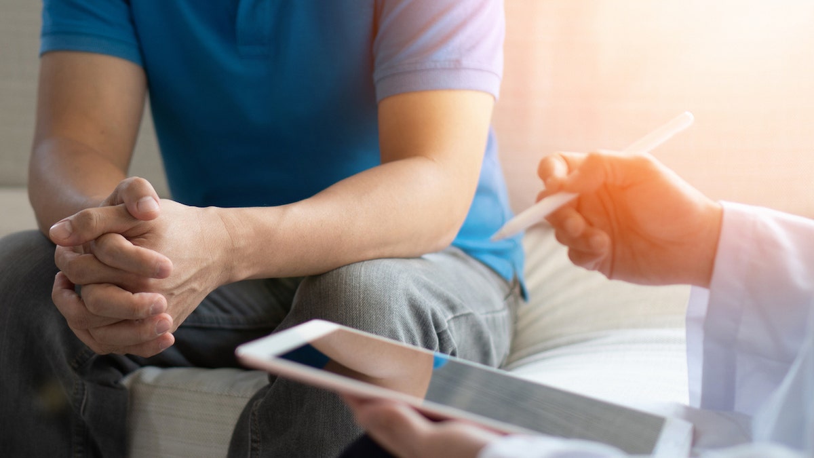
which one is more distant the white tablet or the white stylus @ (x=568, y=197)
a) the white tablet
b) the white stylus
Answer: b) the white stylus
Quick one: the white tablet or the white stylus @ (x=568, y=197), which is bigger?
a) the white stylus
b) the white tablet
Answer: b) the white tablet
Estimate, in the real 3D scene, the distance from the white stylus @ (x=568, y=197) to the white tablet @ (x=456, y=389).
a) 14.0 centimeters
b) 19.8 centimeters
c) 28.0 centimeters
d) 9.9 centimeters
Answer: b) 19.8 centimeters
